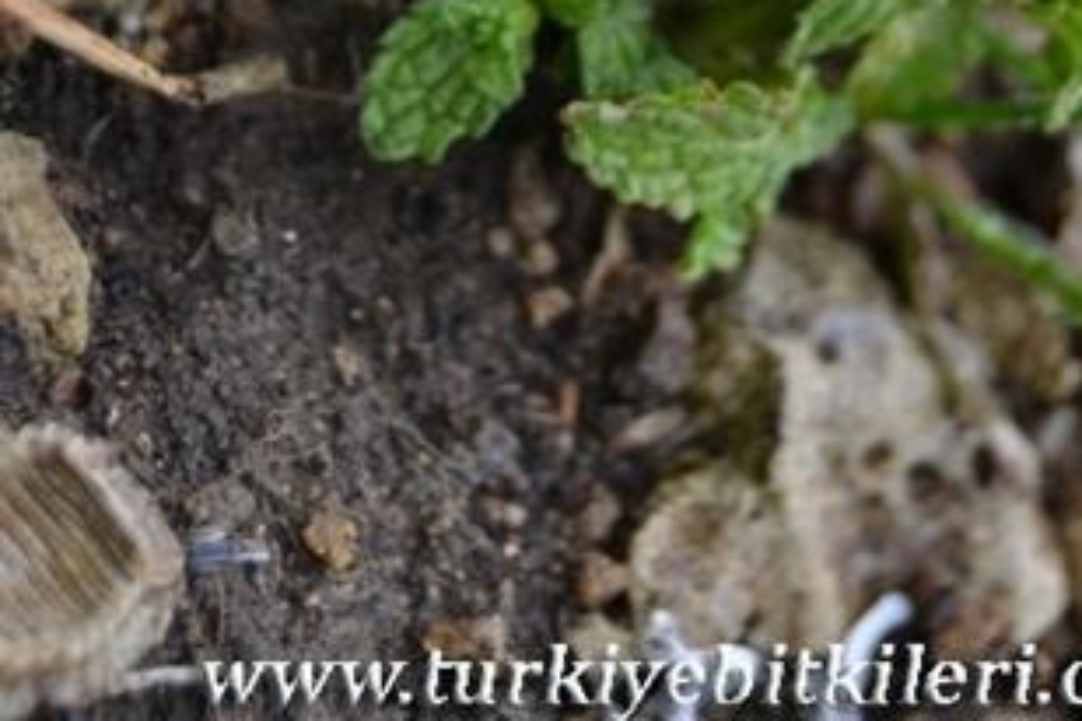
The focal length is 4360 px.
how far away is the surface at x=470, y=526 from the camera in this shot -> 11.4 inches.
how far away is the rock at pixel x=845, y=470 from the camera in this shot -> 12.1 inches.
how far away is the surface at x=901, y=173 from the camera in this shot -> 12.7 inches.
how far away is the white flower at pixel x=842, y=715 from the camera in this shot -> 11.7 inches.
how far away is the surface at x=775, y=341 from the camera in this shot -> 12.2 inches.
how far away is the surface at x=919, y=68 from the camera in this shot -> 12.3 inches.
